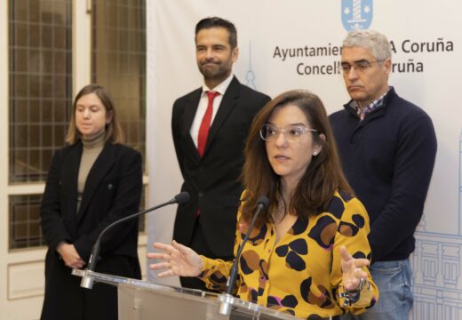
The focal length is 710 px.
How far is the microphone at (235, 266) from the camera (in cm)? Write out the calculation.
Edge pixels: (263, 196), (221, 314)
Physical span across the line of sight ≈ 31.6 cm
Span in the image = √((263 - 221)² + (314 - 196)²) = 125 px
Depth = focal length · physical span / span in the image = 710 · 31.6 / 125 = 179.5 cm
